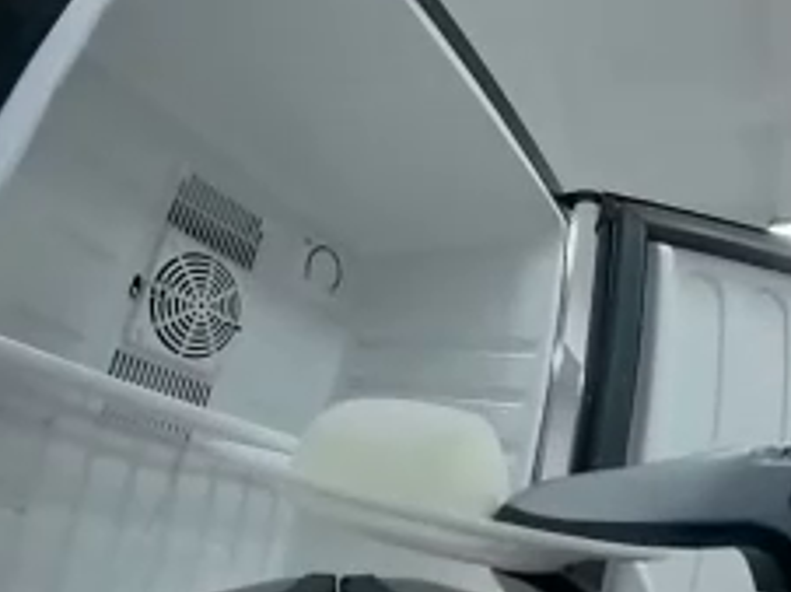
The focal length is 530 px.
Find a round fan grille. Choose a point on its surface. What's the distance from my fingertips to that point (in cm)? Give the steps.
Where the fingertips would meet: at (356, 568), depth ≈ 11.0 cm
Round fan grille: at (190, 299), depth ≈ 39.8 cm
Ahead = object depth - fingertip depth = 39.8 - 11.0 = 28.8 cm
Right of the fingertips ≈ -10.7 cm
Down from the fingertips ≈ -7.3 cm
Distance = √(ahead² + right² + down²) = √(28.8² + (-10.7)² + (-7.3)²) = 31.6 cm
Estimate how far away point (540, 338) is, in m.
0.390
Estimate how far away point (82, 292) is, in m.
0.340
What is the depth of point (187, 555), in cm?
40.1
